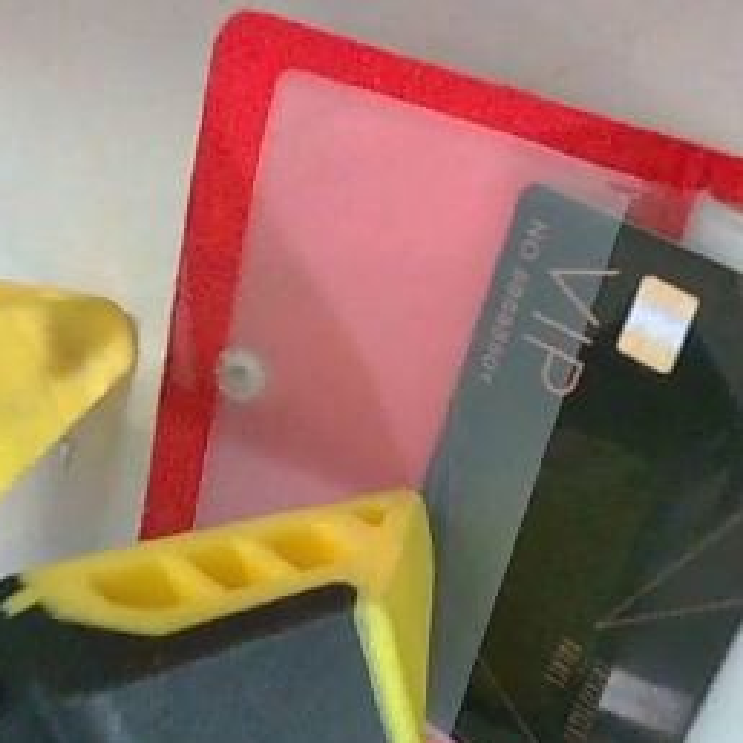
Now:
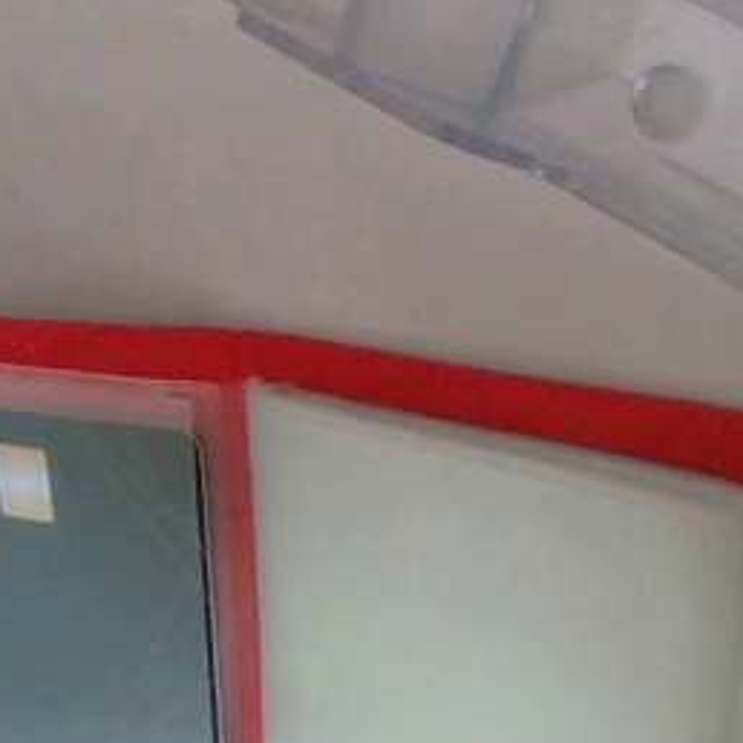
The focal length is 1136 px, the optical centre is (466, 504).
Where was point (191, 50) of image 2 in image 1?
out of view
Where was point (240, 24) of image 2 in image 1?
out of view
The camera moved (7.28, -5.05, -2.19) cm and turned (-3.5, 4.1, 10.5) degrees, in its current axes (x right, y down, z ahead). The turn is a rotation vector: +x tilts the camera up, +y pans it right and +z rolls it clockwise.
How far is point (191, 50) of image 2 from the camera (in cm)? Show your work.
Same point in image 1: out of view, so can't triangulate
Estimated depth ≈ 14.0 cm
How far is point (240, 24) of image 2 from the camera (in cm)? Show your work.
Same point in image 1: out of view, so can't triangulate
Estimated depth ≈ 13.5 cm
